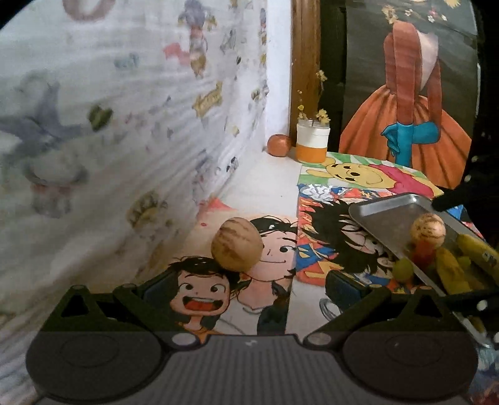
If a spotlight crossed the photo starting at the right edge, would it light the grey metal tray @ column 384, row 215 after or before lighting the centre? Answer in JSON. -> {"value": "before"}
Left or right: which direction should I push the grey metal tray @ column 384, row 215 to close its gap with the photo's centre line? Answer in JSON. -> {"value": "left"}
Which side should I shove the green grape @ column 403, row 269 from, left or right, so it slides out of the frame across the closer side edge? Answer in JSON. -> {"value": "left"}
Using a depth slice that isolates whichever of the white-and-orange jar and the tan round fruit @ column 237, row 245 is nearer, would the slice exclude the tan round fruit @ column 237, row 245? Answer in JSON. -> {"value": "no"}
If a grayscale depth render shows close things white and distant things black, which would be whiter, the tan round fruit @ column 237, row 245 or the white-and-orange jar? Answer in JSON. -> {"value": "the tan round fruit"}
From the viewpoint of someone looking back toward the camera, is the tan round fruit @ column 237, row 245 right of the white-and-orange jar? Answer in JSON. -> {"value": "yes"}
